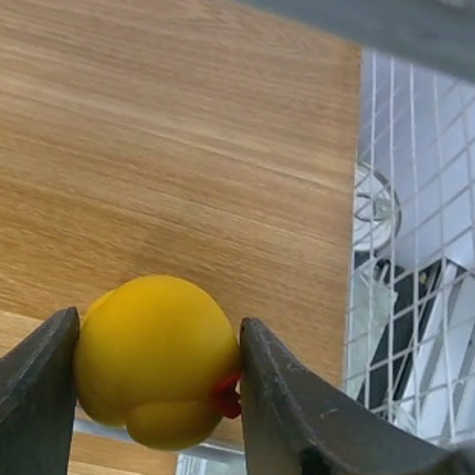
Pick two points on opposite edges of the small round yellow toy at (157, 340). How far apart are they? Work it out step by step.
Real size ≈ 4.0 cm
Endpoints: (154, 446), (160, 275)
Size in the image = √((160 − 154)² + (446 − 275)²) = 171 px
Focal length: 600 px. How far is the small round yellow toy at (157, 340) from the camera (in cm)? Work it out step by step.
Depth = focal length × real size / size in the image = 600 × 4.0 / 171 = 14.0 cm
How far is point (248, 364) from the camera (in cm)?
13.0
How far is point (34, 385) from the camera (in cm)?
10.1
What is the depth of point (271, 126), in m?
0.224
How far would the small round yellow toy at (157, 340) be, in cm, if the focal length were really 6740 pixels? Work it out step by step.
Depth = focal length × real size / size in the image = 6740 × 4.0 / 171 = 157.7 cm
